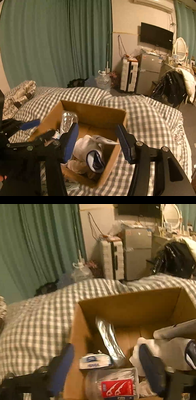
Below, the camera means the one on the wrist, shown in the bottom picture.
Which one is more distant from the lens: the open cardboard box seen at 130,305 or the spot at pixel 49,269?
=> spot at pixel 49,269
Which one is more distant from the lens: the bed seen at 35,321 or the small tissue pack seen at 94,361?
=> bed
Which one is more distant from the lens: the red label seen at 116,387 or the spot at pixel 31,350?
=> spot at pixel 31,350
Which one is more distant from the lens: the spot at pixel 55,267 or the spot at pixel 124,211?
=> spot at pixel 55,267
